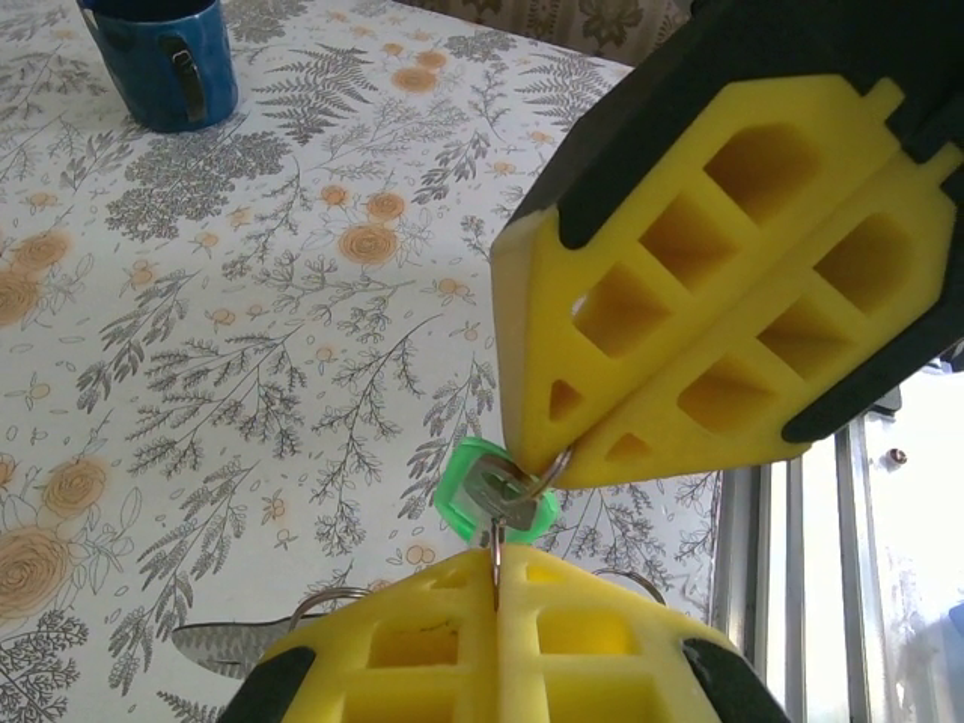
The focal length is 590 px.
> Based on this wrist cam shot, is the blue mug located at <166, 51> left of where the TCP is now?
Yes.
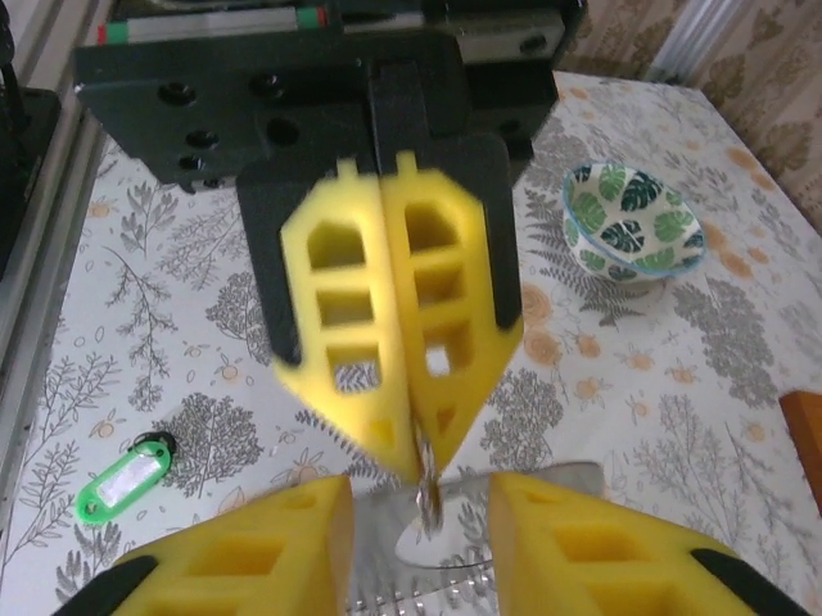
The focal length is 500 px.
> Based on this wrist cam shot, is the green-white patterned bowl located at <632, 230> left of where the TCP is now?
No.
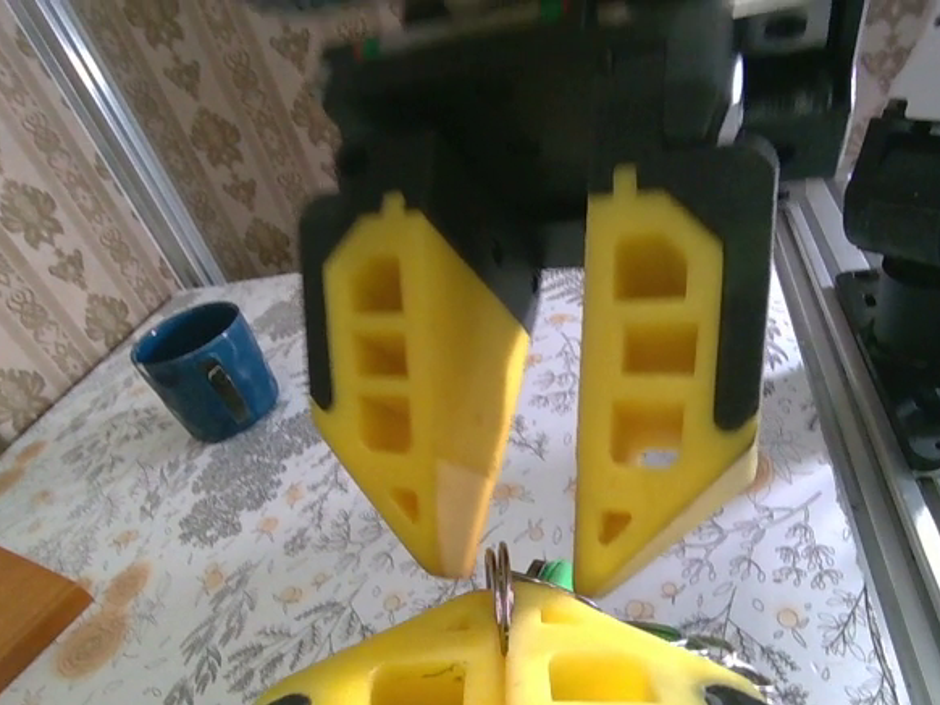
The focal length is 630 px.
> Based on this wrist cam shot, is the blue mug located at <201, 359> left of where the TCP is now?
Yes.
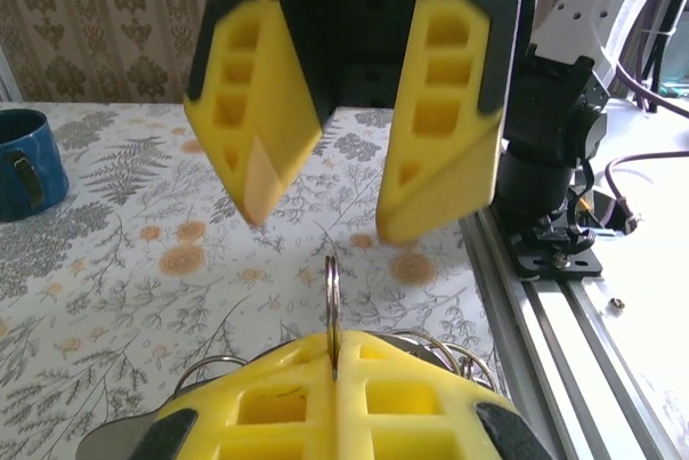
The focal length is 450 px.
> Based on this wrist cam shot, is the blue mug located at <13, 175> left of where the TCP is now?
Yes.
